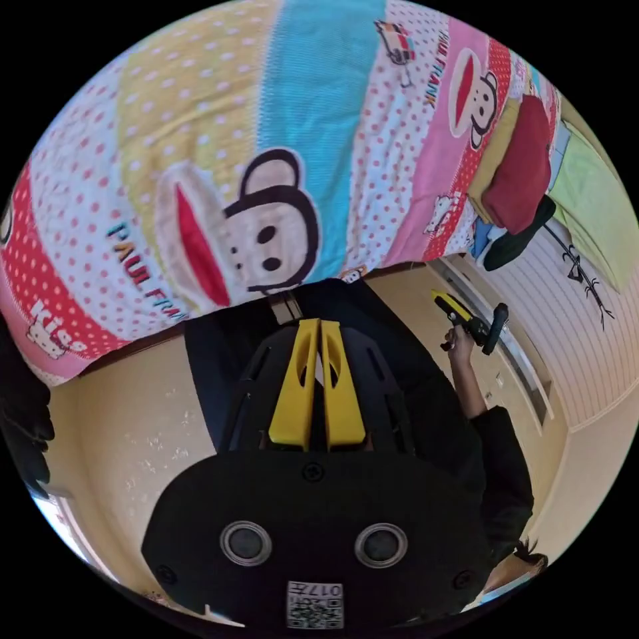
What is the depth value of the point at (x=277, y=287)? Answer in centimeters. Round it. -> 27 cm from the camera.
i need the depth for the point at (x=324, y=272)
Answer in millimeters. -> 305 mm, roughly.
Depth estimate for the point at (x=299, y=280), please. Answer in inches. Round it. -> Approximately 11 in.
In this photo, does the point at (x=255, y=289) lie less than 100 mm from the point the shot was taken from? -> No.
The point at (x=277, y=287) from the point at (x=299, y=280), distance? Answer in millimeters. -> Close to 37 mm.
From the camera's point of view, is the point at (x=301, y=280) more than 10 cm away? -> Yes.
